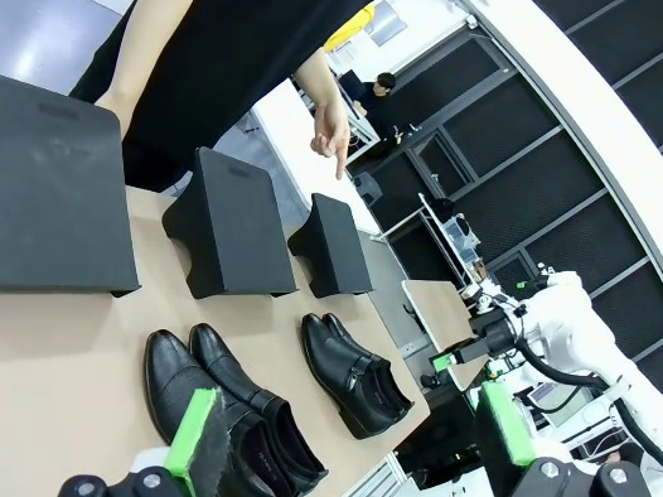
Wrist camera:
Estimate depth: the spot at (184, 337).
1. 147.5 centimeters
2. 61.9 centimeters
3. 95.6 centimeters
2
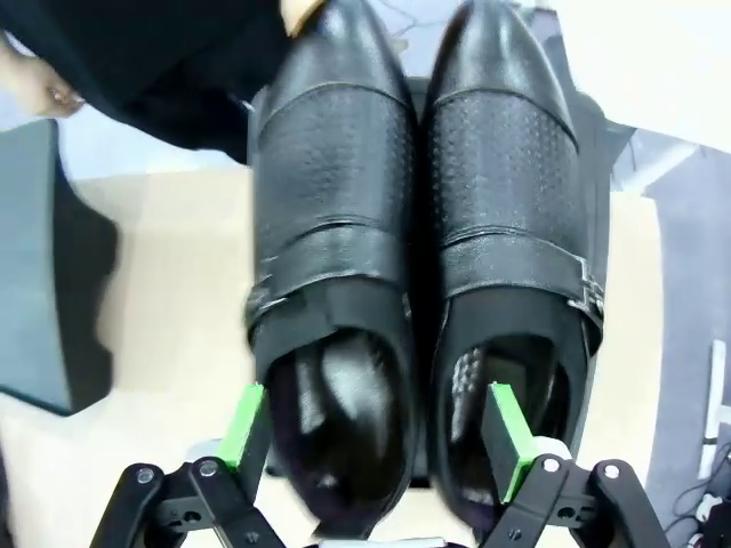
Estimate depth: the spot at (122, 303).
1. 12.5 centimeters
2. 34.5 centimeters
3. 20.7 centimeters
2
